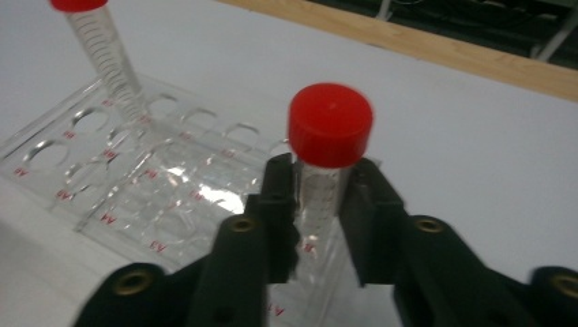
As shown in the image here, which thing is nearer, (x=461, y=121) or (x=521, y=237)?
(x=521, y=237)

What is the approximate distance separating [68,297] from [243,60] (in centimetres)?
23.3

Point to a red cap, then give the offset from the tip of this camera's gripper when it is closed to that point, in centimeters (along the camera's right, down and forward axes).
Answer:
[331, 124], offset (0.0, -1.4, -5.3)

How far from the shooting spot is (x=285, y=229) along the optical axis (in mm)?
75

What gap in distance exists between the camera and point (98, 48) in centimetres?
13.1

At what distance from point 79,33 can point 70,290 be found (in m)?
0.136

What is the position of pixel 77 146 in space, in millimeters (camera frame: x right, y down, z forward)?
(-97, -8, 134)

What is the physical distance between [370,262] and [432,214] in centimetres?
14.3

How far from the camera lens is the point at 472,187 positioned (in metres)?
0.211

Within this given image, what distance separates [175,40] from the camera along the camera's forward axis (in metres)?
0.314

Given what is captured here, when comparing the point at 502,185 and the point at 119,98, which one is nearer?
the point at 119,98

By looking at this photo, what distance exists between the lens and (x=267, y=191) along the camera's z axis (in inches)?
3.06

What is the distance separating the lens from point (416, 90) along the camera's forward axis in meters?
0.275

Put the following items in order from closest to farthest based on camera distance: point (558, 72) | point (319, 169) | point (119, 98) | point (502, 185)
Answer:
point (319, 169)
point (119, 98)
point (502, 185)
point (558, 72)

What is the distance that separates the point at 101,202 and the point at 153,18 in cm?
29.7

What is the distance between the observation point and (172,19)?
1.111 ft

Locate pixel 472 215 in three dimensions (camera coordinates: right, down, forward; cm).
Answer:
(12.3, 3.5, 19.7)

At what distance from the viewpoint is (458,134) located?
242 mm
